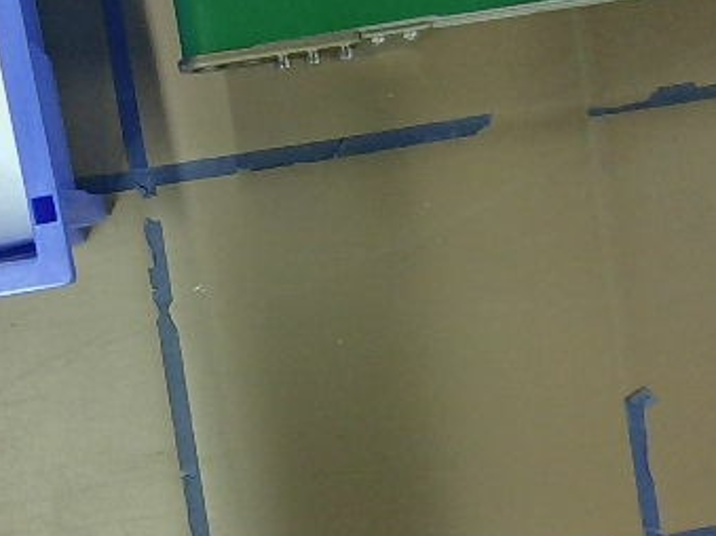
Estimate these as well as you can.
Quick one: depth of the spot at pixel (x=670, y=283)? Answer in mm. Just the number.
529
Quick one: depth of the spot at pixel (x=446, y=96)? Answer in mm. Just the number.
508
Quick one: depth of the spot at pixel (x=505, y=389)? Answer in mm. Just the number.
522
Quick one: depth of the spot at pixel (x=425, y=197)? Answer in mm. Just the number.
510
